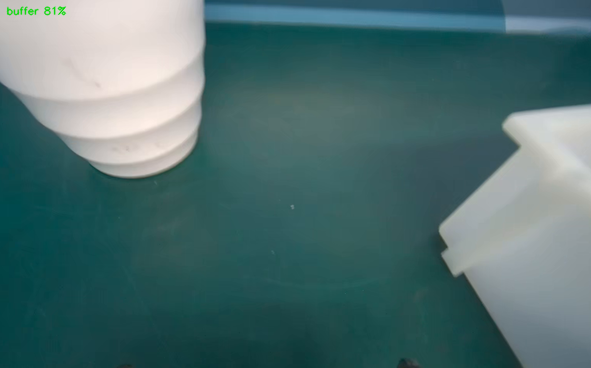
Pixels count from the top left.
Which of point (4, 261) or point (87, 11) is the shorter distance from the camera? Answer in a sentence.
The closer one is point (87, 11).
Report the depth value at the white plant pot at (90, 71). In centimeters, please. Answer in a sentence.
It's about 10.9cm away.
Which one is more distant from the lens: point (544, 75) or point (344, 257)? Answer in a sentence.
The farther one is point (544, 75).
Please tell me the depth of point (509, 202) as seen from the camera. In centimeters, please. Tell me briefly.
Close to 13.7cm.
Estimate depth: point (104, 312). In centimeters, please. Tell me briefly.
Looks like 11.9cm.
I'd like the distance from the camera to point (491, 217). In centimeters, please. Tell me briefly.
14.6cm.
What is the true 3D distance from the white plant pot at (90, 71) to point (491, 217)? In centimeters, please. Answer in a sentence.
They're about 20.3cm apart.
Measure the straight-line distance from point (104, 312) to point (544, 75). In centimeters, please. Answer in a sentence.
I'd say 46.3cm.
